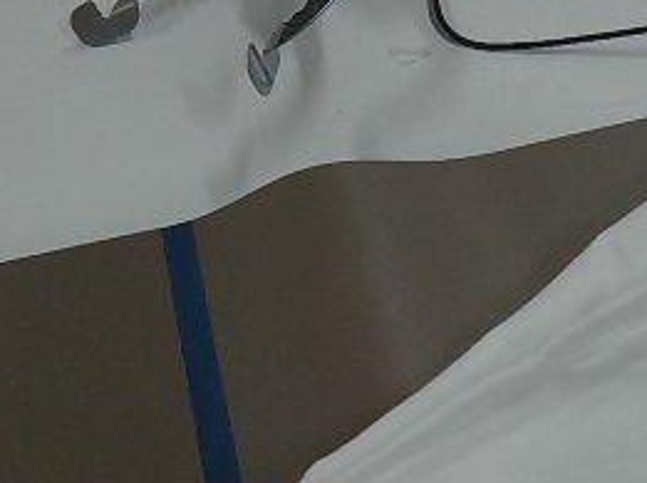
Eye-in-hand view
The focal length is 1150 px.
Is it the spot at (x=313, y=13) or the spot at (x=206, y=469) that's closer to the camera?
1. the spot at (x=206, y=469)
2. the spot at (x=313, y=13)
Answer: 1. the spot at (x=206, y=469)
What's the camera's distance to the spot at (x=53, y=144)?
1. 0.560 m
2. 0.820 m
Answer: 1. 0.560 m
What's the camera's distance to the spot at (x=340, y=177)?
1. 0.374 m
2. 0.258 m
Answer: 1. 0.374 m
